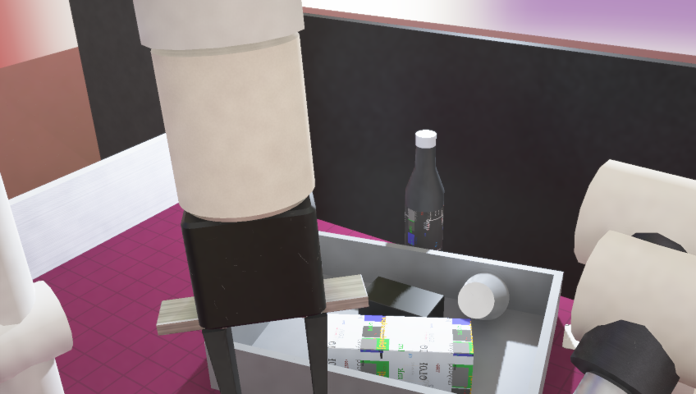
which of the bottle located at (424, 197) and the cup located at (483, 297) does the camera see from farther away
the bottle
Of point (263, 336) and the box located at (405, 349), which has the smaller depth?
the box located at (405, 349)
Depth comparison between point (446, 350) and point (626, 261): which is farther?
point (446, 350)
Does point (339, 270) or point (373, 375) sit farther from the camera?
point (339, 270)
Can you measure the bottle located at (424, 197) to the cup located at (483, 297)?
20.5 centimetres
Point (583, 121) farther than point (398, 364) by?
33.4 centimetres
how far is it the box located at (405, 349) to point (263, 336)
23.5 centimetres
